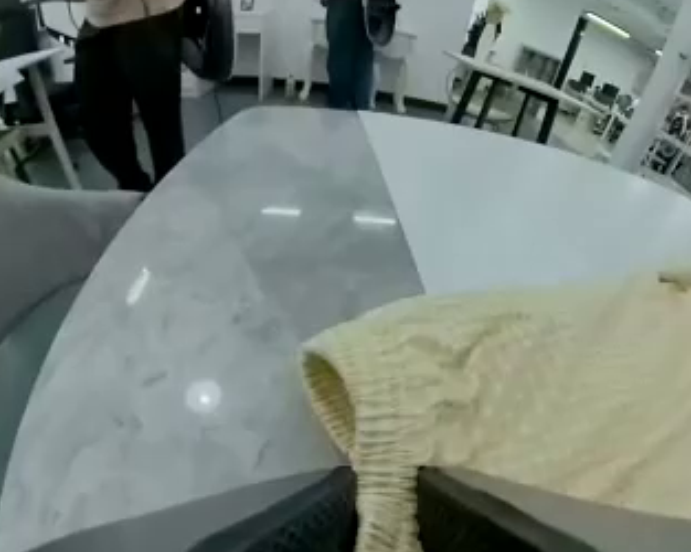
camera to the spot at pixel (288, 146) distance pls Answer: 0.329 m
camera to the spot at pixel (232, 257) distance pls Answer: 0.206 m
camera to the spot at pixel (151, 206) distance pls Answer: 0.239 m
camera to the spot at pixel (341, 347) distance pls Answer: 0.138 m
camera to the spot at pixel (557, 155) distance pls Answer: 0.449 m
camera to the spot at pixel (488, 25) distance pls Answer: 1.465 m
